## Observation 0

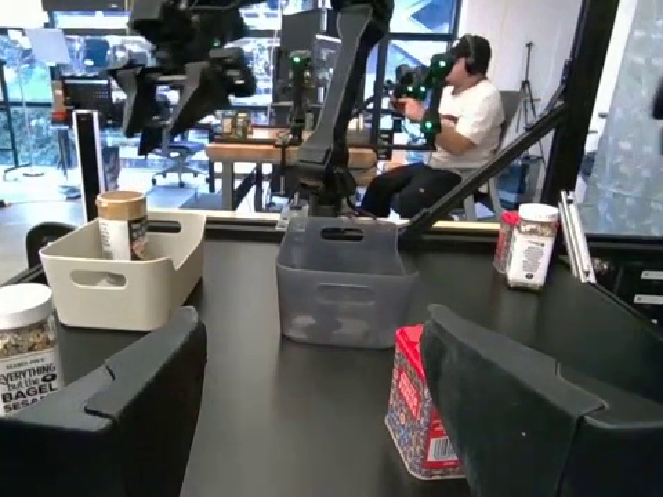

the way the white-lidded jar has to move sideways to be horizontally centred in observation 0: right.
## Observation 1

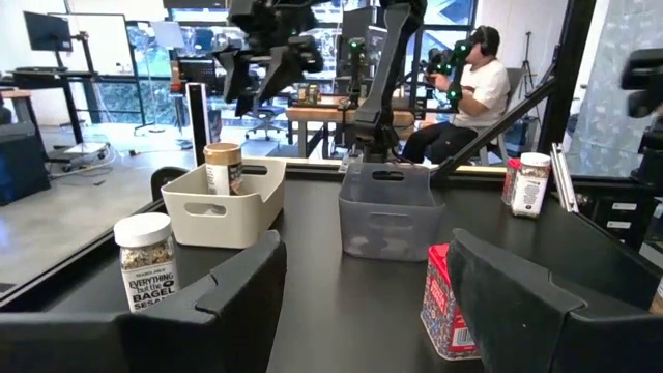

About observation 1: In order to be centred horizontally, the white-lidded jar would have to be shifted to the right.
